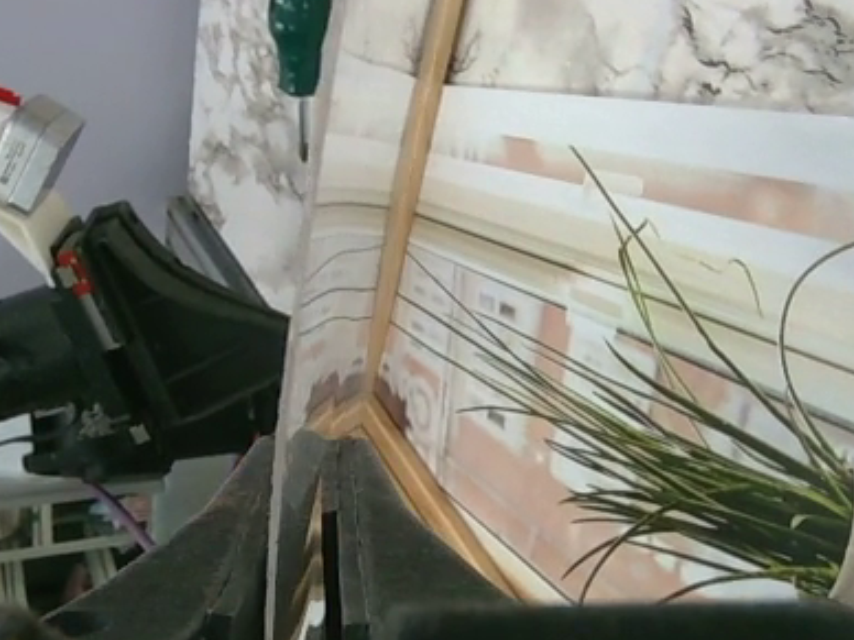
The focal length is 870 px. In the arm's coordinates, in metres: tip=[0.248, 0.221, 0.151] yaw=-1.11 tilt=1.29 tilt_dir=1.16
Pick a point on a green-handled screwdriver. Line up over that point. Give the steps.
Green-handled screwdriver: at (298, 3)
Where the gripper would land: (836, 405)
Error right in the picture ≈ -0.278 m
Error up in the picture ≈ 0.176 m
Picture right, in the arm's axes = (cos(yaw), sin(yaw)) = (cos(-1.11), sin(-1.11)) = (0.445, -0.896)
Picture up, in the arm's axes = (-sin(yaw), cos(yaw)) = (0.896, 0.445)
Move = error right × picture right + error up × picture up = -0.278 × (0.445, -0.896) + 0.176 × (0.896, 0.445) = (0.034, 0.327) m
New position = tip + move = (0.248, 0.221) + (0.034, 0.327) = (0.282, 0.548) m
Length of the move = √(0.034² + 0.327²) = 0.329 m
Lined up already (within 0.02 m)? 0.329 ≥ 0.02, so no
